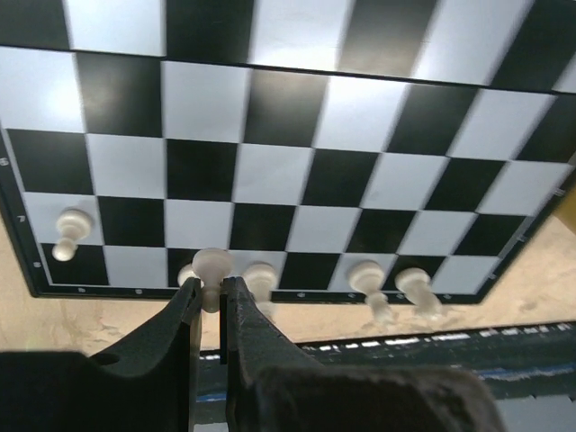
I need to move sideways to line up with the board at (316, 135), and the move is 4 cm to the right.
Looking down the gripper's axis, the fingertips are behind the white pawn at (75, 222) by 4 cm.
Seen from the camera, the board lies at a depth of 16 cm.
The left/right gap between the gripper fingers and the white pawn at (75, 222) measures 7 cm to the left.
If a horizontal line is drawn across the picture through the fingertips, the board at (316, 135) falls above it.
